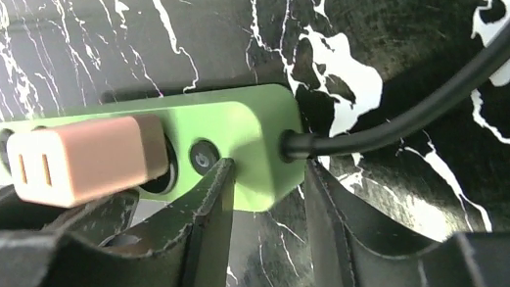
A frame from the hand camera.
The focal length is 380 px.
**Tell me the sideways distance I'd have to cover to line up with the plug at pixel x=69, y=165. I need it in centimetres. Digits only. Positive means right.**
-6.5

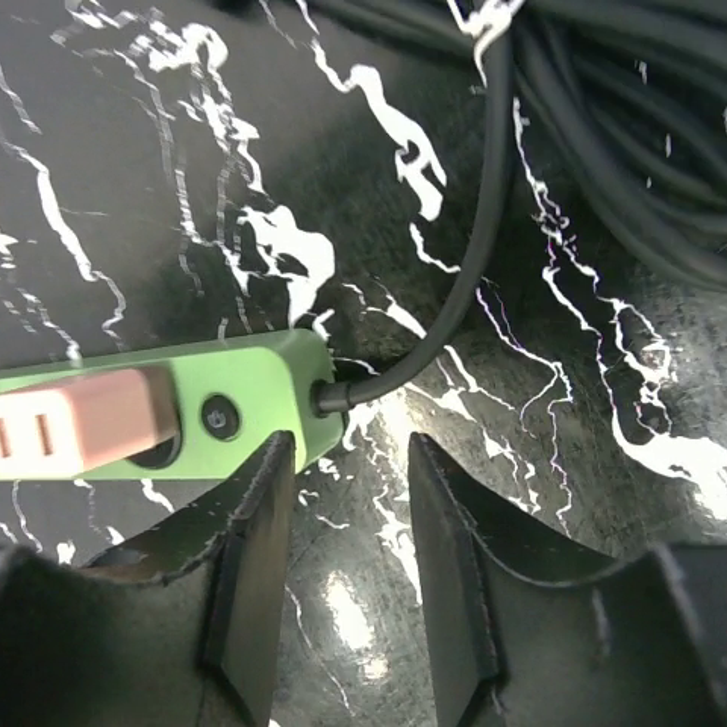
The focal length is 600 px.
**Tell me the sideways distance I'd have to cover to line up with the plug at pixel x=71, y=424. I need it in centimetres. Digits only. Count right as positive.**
-7.8

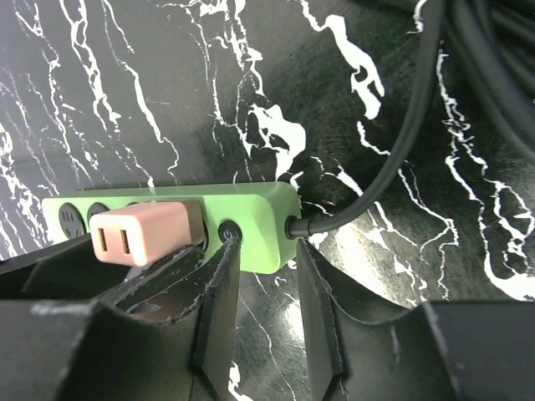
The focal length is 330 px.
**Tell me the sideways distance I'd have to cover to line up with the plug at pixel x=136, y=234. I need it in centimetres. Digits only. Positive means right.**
-6.1

